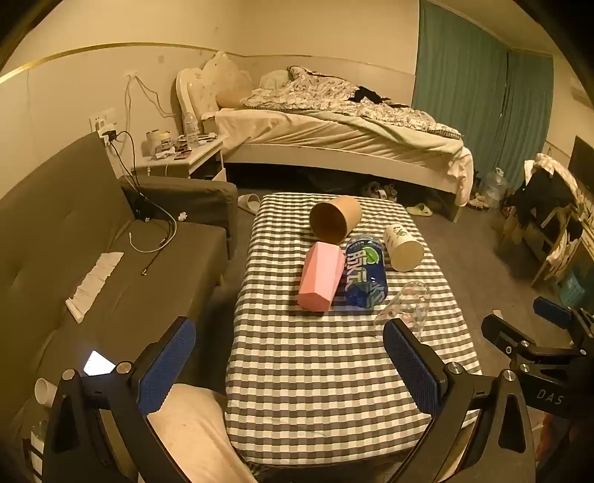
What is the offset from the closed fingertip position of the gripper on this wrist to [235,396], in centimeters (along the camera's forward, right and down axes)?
(11.1, -6.7, 14.4)

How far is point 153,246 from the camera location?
0.727m

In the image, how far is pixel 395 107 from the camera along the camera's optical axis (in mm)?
1618

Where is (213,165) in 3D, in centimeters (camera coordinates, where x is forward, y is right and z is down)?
(133.8, -48.3, -56.7)

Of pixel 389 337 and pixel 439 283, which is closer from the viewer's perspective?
pixel 389 337

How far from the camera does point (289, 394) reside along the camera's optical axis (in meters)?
0.248

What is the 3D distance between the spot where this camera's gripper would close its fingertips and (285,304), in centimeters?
22.3

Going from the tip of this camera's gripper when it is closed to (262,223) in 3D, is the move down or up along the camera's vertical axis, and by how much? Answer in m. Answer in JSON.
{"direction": "up", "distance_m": 0.102}

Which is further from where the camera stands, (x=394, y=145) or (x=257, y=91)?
(x=257, y=91)

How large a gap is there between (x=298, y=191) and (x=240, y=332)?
1484mm

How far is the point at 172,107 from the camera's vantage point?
1146mm

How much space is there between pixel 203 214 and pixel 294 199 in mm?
429

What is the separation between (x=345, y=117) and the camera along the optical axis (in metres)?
1.231

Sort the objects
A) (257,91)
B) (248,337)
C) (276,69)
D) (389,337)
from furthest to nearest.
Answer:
1. (276,69)
2. (257,91)
3. (248,337)
4. (389,337)

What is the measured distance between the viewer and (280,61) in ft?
6.580

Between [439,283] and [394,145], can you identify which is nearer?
[439,283]

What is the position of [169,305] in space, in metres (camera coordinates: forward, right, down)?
(0.566, -0.334, 0.146)

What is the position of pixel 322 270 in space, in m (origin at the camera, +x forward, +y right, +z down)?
(0.333, 0.049, 0.025)

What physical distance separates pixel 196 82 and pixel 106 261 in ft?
4.314

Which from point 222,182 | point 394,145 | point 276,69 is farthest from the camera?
point 276,69

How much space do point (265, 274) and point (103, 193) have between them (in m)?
0.796

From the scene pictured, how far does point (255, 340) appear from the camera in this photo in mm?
304

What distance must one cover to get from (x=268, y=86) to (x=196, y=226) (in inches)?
57.81

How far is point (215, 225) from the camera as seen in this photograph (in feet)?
2.791

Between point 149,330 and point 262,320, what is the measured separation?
38.9 cm

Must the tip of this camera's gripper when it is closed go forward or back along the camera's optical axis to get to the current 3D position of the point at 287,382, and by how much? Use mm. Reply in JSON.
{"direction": "forward", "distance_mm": 129}

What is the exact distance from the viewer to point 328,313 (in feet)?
1.117
